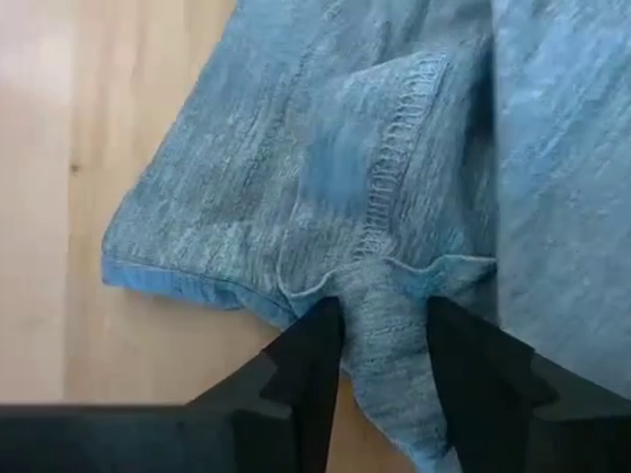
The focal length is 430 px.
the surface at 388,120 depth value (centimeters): 10.2
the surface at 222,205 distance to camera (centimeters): 11.0
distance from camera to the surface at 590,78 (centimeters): 9.6
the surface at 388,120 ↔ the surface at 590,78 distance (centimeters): 4.9
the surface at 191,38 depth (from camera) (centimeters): 12.6
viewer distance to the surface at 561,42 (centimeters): 9.9
